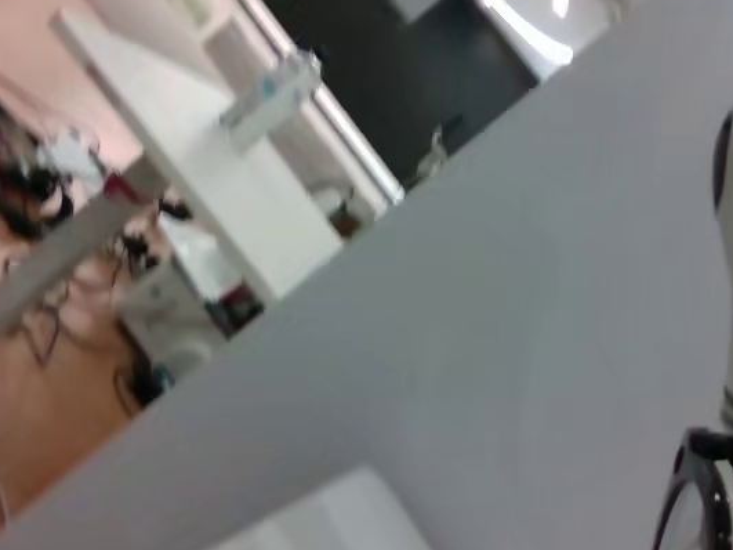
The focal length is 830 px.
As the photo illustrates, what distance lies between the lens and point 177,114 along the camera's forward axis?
3.213 ft

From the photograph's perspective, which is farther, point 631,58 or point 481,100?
point 481,100

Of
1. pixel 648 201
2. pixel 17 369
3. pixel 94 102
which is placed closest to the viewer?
pixel 648 201

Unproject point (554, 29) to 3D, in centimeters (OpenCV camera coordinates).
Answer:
(74.2, -96.8, 330.6)

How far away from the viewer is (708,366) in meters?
0.685

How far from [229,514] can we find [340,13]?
3.059 m

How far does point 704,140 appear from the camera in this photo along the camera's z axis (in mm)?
692

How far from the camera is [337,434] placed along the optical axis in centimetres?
76.9

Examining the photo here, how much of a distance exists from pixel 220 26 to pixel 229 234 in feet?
9.026

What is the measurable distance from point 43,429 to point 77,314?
37.5 centimetres

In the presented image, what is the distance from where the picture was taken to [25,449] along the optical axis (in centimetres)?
144.6

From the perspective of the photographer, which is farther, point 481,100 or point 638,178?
point 481,100

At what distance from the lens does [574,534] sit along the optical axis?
0.706 metres

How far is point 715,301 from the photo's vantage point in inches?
27.02

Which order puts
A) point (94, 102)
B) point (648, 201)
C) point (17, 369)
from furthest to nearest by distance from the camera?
1. point (94, 102)
2. point (17, 369)
3. point (648, 201)

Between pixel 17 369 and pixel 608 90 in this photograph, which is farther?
pixel 17 369

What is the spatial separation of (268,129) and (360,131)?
248.8cm

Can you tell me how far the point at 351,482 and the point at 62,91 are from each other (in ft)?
7.702

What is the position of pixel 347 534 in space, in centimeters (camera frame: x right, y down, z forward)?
(-1.4, 18.9, 61.0)

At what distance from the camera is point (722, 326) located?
684mm

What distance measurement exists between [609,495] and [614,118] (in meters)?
0.321

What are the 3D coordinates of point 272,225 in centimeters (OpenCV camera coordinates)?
(-11.3, -5.9, 101.7)

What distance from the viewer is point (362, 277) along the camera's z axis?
765 millimetres
